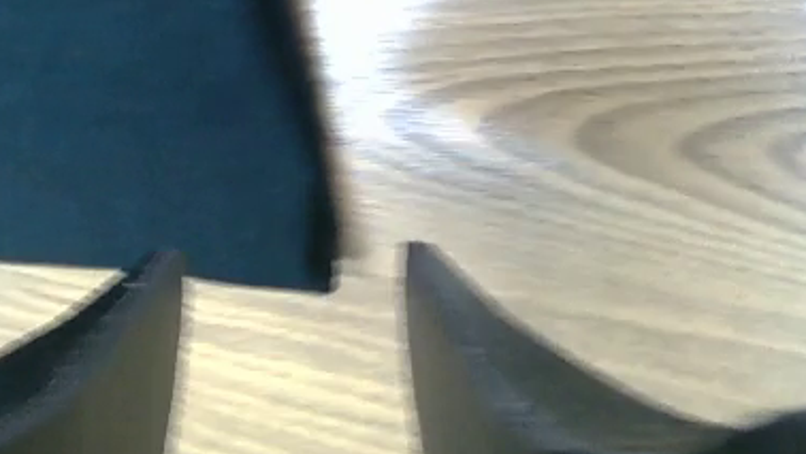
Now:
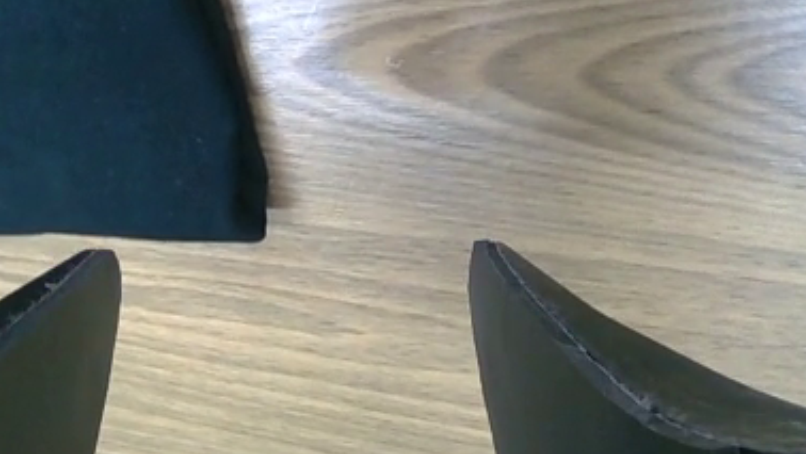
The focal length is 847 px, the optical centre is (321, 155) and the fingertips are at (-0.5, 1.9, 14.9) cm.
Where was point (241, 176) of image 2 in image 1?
[314, 225]
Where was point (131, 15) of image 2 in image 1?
[212, 63]
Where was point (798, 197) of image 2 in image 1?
out of view
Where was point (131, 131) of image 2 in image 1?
[205, 175]
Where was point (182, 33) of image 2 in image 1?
[264, 82]
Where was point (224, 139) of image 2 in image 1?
[300, 188]
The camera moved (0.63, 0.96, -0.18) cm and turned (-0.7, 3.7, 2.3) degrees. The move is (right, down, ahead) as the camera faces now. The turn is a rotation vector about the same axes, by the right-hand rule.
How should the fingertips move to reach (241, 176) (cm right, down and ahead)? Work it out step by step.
In image 1: (314, 225)
Lens distortion: small
Corrected for the turn = (314, 225) rotated by (0.7, -3.7, -2.3) degrees = (262, 216)
Shift in y = 216 - 176 = 40 px
Pixels from centre = 216 - 155 = 61 px
Depth = (focal length * move down - pixels from centre * move ahead) / shift = (847 * 0.96 - 61 * (-0.18)) / 40 = (813.12 - (-10.98)) / 40 = 824.1 / 40 = 20.6 cm
Right of the camera = (x - centre x) * depth / focal length = (241 - 321) * 20.6 / 847 = -1.9 cm
Down from the camera = (y - centre y) * depth / focal length = (176 - 155) * 20.6 / 847 = 0.5 cm
Offset = (right, down, depth) - fingertips = (-1.9, 0.5, 20.6) - (-0.5, 1.9, 14.9) = (-1.4, -1.4, 5.7) cm
If I closed now, would that point be between the fingertips? no
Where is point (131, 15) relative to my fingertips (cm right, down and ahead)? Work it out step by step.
In image 1: (212, 63)
Lens distortion: small
Corrected for the turn = (212, 63) rotated by (0.7, -3.7, -2.3) degrees = (152, 57)
Shift in y = 57 - 15 = 42 px
Pixels from centre = 57 - 155 = -98 px
Depth = (focal length * move down - pixels from centre * move ahead) / shift = (847 * 0.96 - (-98) * (-0.18)) / 42 = (813.12 - 17.64) / 42 = 795.48 / 42 = 18.9 cm
Right of the camera = (x - centre x) * depth / focal length = (131 - 321) * 18.9 / 847 = -4.2 cm
Down from the camera = (y - centre y) * depth / focal length = (15 - 155) * 18.9 / 847 = -3.1 cm
Offset = (right, down, depth) - fingertips = (-4.2, -3.1, 18.9) - (-0.5, 1.9, 14.9) = (-3.7, -5.0, 4.0) cm
If I closed now, would that point be between the fingertips? no
